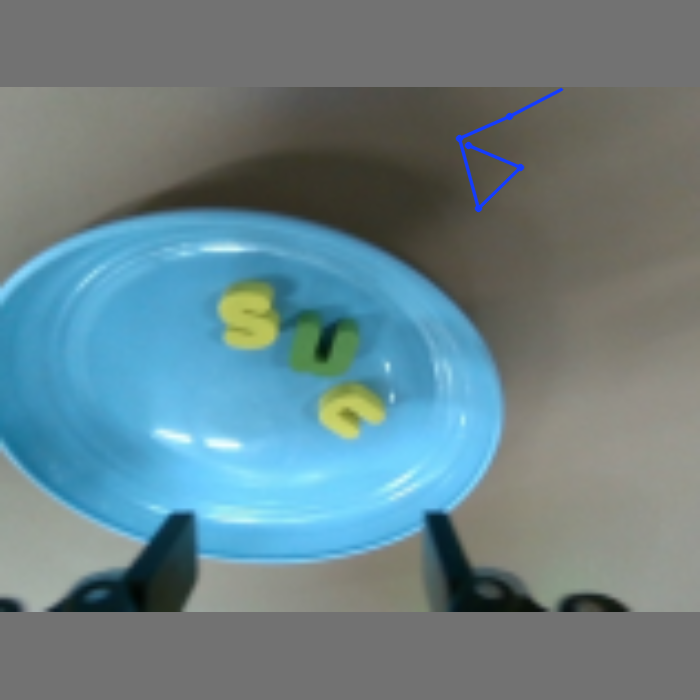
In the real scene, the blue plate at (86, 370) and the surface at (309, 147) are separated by 0.12 meters, point to point.
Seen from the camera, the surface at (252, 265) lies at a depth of 0.17 meters.
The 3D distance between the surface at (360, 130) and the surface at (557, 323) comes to 0.10 meters.
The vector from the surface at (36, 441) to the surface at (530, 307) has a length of 0.20 meters.
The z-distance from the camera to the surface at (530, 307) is 0.19 meters.
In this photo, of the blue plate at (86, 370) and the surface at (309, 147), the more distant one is the blue plate at (86, 370).
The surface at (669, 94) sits 0.14 meters from the camera.
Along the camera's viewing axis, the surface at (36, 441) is 0.21 meters out.
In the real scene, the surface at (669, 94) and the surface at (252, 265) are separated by 0.13 meters, point to point.
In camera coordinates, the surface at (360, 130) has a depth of 0.15 meters.
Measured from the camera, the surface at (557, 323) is 0.20 meters away.
